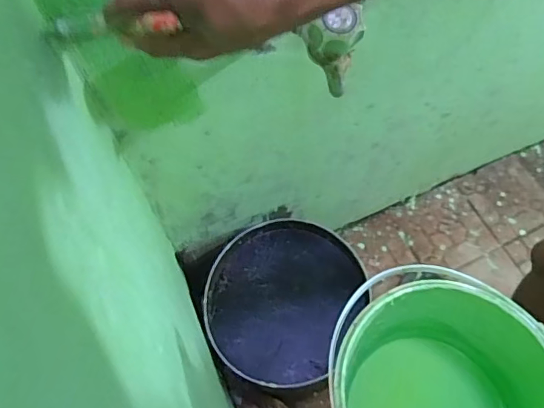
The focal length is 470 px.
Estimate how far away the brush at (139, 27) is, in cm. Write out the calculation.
Edges: (43, 34), (179, 18)
Physical span parallel to the image plane ≈ 9.4 cm
Apparent span = √((179 − 43)² + (34 − 18)²) = 137 px
Distance from the camera = focal length × physical span ÷ apparent span = 470 × 9.4 ÷ 137 = 32.2 cm
